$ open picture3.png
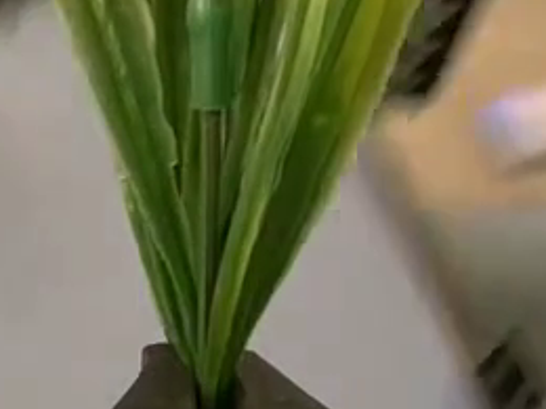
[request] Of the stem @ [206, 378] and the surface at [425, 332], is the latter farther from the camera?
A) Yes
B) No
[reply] A
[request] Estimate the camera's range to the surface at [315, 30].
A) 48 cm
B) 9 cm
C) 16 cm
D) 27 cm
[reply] B
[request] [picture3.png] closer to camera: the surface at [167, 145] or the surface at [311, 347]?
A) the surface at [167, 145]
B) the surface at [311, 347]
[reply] A
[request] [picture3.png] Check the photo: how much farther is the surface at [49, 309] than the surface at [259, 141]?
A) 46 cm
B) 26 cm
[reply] B
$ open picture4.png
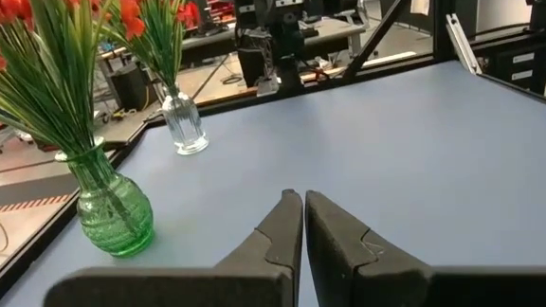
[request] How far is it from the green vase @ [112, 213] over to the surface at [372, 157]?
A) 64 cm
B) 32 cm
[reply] B
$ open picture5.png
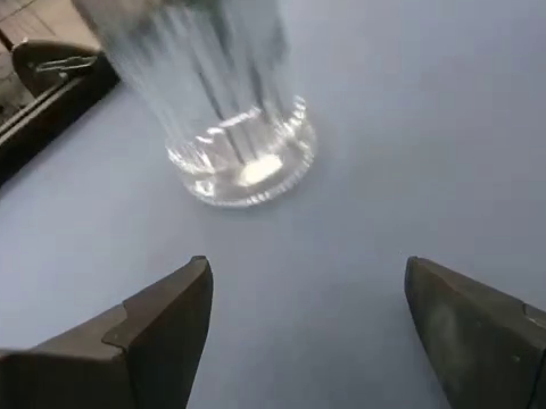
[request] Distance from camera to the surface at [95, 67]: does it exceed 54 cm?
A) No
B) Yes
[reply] A
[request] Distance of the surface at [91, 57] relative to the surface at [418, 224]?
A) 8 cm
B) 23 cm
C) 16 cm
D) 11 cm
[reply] B
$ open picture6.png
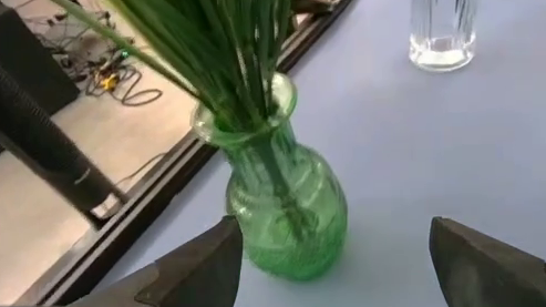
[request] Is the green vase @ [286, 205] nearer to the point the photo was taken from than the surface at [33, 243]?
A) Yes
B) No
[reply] A
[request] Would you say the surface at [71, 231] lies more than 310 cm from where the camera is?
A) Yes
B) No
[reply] B
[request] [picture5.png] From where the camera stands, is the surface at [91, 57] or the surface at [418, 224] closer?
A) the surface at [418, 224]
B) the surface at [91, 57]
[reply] A
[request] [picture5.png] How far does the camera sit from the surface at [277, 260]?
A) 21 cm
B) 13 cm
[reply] B
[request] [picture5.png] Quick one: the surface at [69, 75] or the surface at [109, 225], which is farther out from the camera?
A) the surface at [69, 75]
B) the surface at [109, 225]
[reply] A
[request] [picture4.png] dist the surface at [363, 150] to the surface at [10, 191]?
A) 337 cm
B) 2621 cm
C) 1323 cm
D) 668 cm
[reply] A
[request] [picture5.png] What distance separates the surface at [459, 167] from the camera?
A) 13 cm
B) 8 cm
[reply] A
